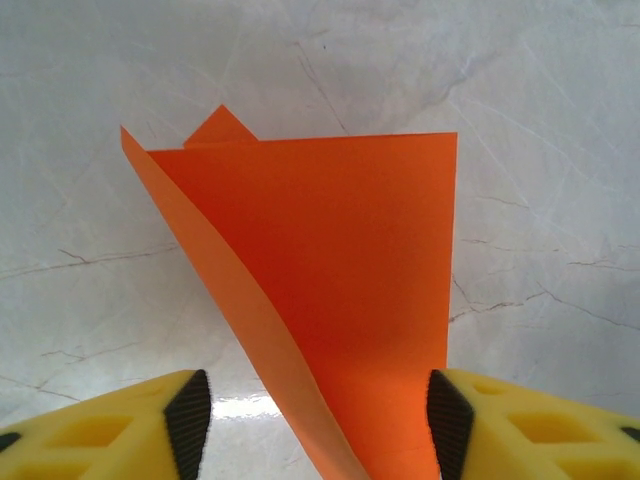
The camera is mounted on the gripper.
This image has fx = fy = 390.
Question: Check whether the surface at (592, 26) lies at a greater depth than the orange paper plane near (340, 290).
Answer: yes

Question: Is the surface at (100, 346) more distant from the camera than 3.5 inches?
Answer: yes

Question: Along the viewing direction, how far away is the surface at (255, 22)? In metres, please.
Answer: 0.119 metres

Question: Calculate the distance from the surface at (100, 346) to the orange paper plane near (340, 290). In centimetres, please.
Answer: 7.6 centimetres

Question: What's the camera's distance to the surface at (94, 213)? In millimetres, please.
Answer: 113 millimetres

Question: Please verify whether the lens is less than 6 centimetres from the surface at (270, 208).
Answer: no

